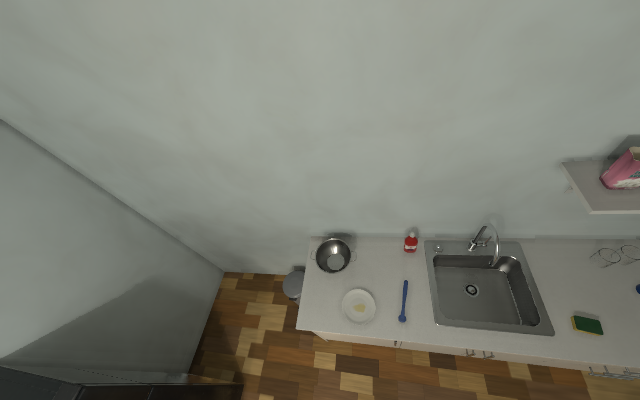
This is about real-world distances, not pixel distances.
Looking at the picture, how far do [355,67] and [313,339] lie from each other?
2226 millimetres

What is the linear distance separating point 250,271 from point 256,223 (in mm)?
1189

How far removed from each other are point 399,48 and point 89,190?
1951 millimetres

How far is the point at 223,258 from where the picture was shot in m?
2.450

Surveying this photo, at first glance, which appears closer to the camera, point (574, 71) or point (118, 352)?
point (574, 71)

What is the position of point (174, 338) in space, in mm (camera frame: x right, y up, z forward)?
(-1296, -1233, 2122)

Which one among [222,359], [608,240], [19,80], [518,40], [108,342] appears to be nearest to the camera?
[518,40]

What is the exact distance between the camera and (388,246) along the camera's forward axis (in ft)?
5.270

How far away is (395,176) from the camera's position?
116.0 cm

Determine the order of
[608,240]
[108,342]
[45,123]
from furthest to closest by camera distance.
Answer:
[108,342]
[608,240]
[45,123]

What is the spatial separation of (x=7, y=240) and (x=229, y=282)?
1.778m

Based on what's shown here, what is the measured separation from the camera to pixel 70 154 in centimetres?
135.1

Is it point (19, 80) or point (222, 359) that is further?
point (222, 359)

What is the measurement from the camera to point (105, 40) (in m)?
0.808

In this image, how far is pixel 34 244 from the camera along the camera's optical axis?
128.7 centimetres

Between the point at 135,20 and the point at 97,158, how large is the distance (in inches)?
38.06

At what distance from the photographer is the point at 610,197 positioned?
33.13 inches

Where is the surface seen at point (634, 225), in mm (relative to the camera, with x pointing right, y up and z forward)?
(1619, -131, 1227)

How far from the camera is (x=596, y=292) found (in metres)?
1.216

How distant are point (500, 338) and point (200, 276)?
2.471 meters

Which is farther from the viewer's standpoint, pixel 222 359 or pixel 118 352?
pixel 222 359

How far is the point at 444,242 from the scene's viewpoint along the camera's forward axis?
1536 mm

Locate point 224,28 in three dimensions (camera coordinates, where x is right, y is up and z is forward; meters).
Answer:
(-0.293, 0.527, 0.732)
